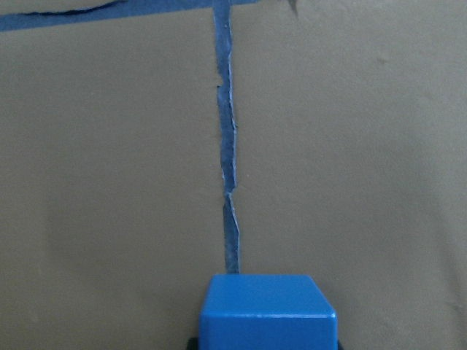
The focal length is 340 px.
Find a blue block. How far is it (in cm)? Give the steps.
Position in the image: (252, 311)
Edges: (201, 312), (335, 312)
Size in the image = 335 - 201 = 134 px
Actual size: about 4.8 cm
Distance = focal length * actual size / size in the image = 340 * 4.8 / 134 = 12.2 cm
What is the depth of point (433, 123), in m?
0.167
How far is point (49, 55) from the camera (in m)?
0.190
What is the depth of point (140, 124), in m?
0.184
